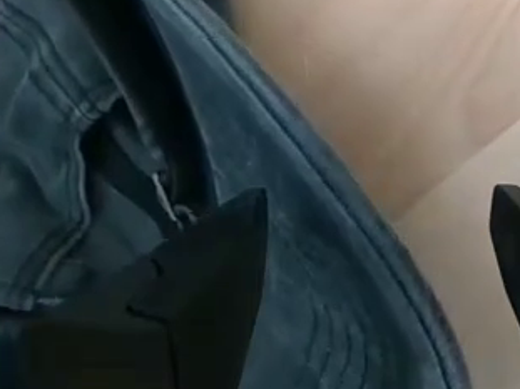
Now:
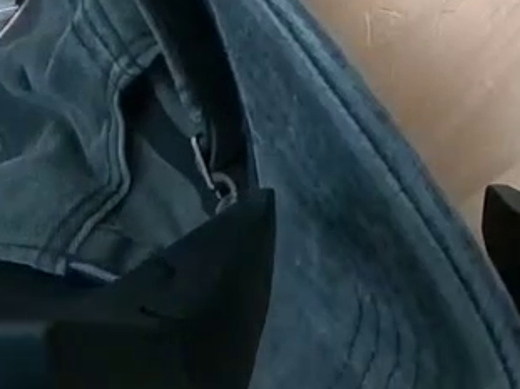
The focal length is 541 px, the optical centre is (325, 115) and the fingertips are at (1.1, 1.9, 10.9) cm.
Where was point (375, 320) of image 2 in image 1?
[328, 325]
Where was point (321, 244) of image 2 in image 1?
[279, 262]
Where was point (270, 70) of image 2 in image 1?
[230, 118]
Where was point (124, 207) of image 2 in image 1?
[86, 242]
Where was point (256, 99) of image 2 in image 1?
[216, 139]
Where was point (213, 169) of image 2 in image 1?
[174, 201]
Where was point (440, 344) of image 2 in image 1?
[384, 338]
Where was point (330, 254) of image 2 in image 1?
[287, 271]
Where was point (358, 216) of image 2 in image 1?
[312, 237]
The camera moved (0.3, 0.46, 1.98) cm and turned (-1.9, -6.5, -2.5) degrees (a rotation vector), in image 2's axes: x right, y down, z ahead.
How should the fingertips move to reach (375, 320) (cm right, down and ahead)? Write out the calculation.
Same point in image 1: (328, 325)
Lens distortion: small
Without the rotation = (328, 325) rotated by (1.9, 6.5, 2.5) degrees = (380, 307)
Parallax in y = 307 - 320 = -13 px
Pixels from centre = 307 - 115 = 192 px
Depth = (focal length · move down - pixels from centre · move ahead) / parallax = (541 · 0.46 - 192 · 1.98) / (-13) = (248.86 - 380.16) / (-13) = -131.3 / (-13) = 10.1 cm
Right of the camera = (x - centre x) · depth / focal length = (375 - 325) · 10.1 / 541 = 0.9 cm
Down from the camera = (y - centre y) · depth / focal length = (320 - 115) · 10.1 / 541 = 3.8 cm
From the fingertips = (right, down, depth) - fingertips = (0.9, 3.8, 10.1) - (1.1, 1.9, 10.9) = (-0.2, 1.9, -0.8) cm
Between the fingers? maybe
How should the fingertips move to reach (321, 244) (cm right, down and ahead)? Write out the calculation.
Same point in image 1: (279, 262)
Lens distortion: small
Without the rotation = (279, 262) rotated by (1.9, 6.5, 2.5) degrees = (335, 242)
Parallax in x = 335 - 321 = 14 px
Pixels from centre = 335 - 325 = 10 px
Depth = (focal length · move right - pixels from centre · move ahead) / parallax = (541 · 0.3 - 10 · 1.98) / 14 = (162.3 - 19.8) / 14 = 142.5 / 14 = 10.2 cm
Right of the camera = (x - centre x) · depth / focal length = (321 - 325) · 10.2 / 541 = -0.1 cm
Down from the camera = (y - centre y) · depth / focal length = (244 - 115) · 10.2 / 541 = 2.4 cm
From the fingertips = (right, down, depth) - fingertips = (-0.1, 2.4, 10.2) - (1.1, 1.9, 10.9) = (-1.2, 0.5, -0.7) cm
Between the fingers? yes
